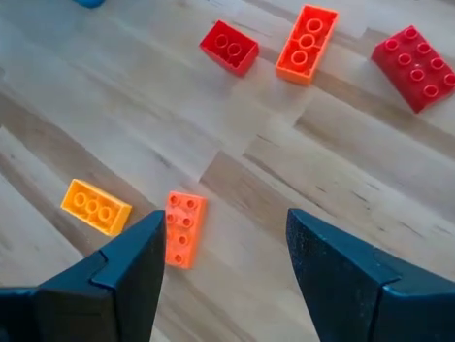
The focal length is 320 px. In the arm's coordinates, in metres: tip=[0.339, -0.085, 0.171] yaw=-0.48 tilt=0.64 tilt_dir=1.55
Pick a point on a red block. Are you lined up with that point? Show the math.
Red block: pixel (421, 75)
Spot straight below the gripper: (276, 230)
Gap right in the image: about 0.118 m
Gap up in the image: about 0.119 m
Image right, in the arm's axes = (cos(yaw), sin(yaw)) = (cos(-0.48), sin(-0.48)) = (0.887, -0.462)
Image up, in the arm's axes = (-sin(yaw), cos(yaw)) = (0.462, 0.887)
Move = gap right * image right + gap up * image up = 0.118 * (0.887, -0.462) + 0.119 * (0.462, 0.887) = (0.160, 0.051) m
Target = tip + move = (0.339, -0.085) + (0.160, 0.051) = (0.499, -0.034) m
Length of the move = sqrt(0.160^2 + 0.051^2) = 0.168 m
Lined up (within 0.02 m)? 0.168 >= 0.02, so no
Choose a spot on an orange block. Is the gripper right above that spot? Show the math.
Orange block: pixel (89, 202)
Spot straight below the gripper: (276, 230)
Gap right in the image: about -0.173 m
Gap up in the image: about 0.027 m
Image right, in the arm's axes = (cos(yaw), sin(yaw)) = (cos(-0.48), sin(-0.48)) = (0.887, -0.462)
Image up, in the arm's axes = (-sin(yaw), cos(yaw)) = (0.462, 0.887)
Move = gap right * image right + gap up * image up = -0.173 * (0.887, -0.462) + 0.027 * (0.462, 0.887) = (-0.141, 0.104) m
Target = tip + move = (0.339, -0.085) + (-0.141, 0.104) = (0.198, 0.019) m
Length of the move = sqrt((-0.141)^2 + 0.104^2) = 0.175 m
Lined up (within 0.02 m)? 0.175 >= 0.02, so no
